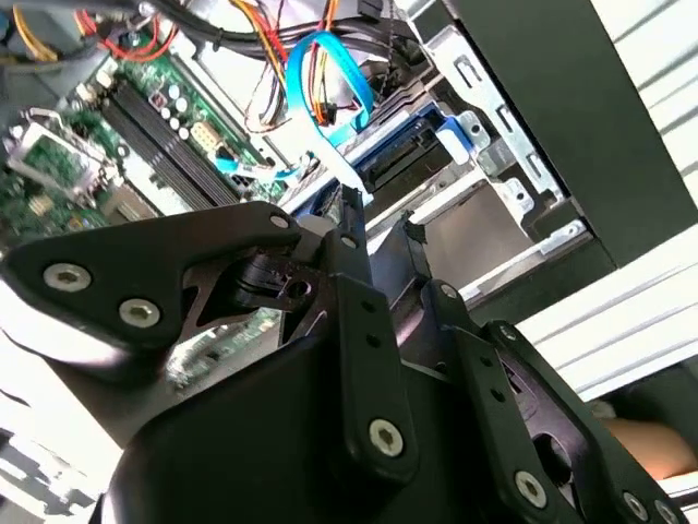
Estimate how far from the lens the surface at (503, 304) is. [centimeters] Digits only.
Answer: 19
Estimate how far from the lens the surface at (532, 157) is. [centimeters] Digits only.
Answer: 17
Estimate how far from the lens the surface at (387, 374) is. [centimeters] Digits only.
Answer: 8
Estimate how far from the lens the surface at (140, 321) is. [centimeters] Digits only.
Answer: 7
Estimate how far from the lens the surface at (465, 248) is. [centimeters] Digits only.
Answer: 27
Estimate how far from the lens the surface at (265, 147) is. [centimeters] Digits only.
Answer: 34
